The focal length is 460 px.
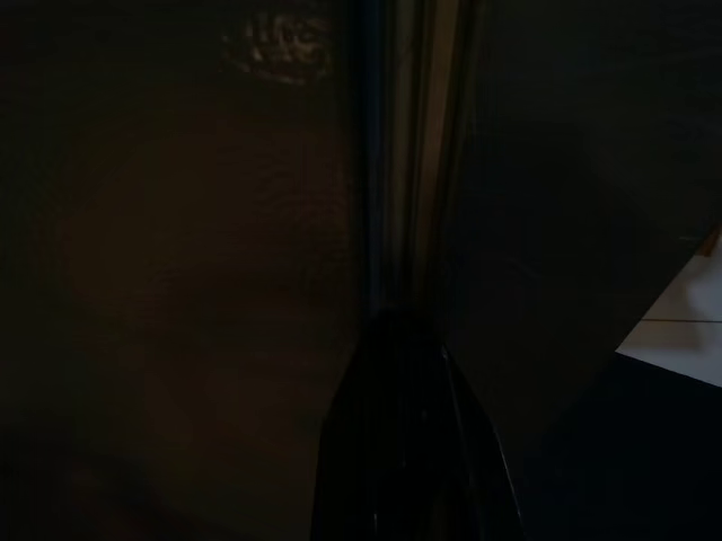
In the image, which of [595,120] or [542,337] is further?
[542,337]

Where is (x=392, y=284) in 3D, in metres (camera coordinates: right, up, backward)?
(0.005, -0.003, -0.093)

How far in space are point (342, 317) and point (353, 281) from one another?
0.037ft

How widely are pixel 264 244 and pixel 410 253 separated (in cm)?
2.9

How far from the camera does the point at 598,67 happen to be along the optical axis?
6.8 cm

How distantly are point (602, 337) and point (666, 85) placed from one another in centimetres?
5.8

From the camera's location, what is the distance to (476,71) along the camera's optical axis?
0.07m

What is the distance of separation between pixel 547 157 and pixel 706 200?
2.9 centimetres

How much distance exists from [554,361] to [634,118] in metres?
0.06

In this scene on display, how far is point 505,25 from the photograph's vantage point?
65 mm

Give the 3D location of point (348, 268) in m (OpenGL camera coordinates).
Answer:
(-0.004, 0.000, -0.094)

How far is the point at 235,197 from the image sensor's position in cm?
8.4

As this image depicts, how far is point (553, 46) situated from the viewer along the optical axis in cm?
6.7

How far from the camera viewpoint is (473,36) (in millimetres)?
65

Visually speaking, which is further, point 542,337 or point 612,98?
point 542,337

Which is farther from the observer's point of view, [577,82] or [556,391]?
[556,391]

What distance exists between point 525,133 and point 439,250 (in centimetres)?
2.7

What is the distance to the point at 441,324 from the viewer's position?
10.5 centimetres

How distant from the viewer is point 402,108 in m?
0.07

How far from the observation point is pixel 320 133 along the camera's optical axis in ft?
0.24

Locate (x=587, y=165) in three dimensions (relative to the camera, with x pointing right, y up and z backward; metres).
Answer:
(0.038, 0.018, -0.078)
